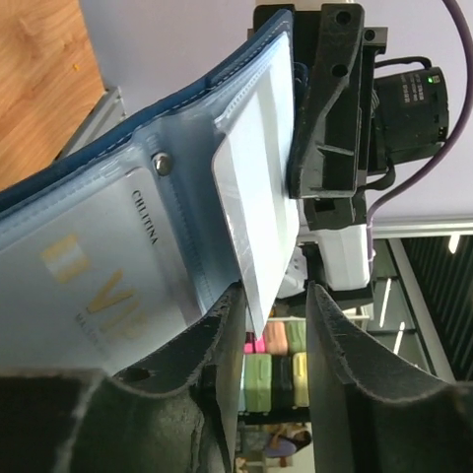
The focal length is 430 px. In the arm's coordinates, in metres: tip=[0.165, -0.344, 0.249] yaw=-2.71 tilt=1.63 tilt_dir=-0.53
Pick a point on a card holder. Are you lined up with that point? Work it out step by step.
Card holder: at (59, 280)
Going straight down, the gripper lands: left of the image
Gap right in the image ≈ -0.027 m (measured parallel to the ground, though from here the point appears right of the landing spot)
Gap up in the image ≈ -0.048 m
Image right, in the arm's axes = (cos(yaw), sin(yaw)) = (cos(-2.71), sin(-2.71)) = (-0.908, -0.418)
Image up, in the arm's axes = (-sin(yaw), cos(yaw)) = (0.418, -0.908)
Move = gap right · image right + gap up · image up = -0.027 · (-0.908, -0.418) + (-0.048) · (0.418, -0.908) = (0.004, 0.055) m
Goal = tip + move = (0.165, -0.344) + (0.004, 0.055) = (0.169, -0.289) m
Length of the move = √(0.004² + 0.055²) = 0.055 m
Lined up (within 0.02 m)? 0.055 ≥ 0.02, so no
